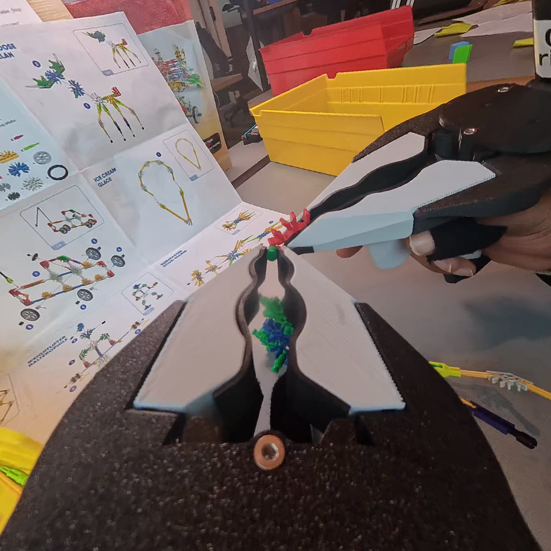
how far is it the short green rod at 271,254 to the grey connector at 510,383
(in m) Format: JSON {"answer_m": 0.173}
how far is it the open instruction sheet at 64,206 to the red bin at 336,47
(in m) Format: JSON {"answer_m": 0.584}
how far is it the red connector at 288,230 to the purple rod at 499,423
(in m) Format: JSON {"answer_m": 0.149}
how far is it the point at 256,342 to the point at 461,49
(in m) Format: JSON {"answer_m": 0.700}
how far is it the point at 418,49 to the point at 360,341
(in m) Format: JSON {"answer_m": 1.021}
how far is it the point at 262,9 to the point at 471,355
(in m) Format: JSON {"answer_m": 3.080}
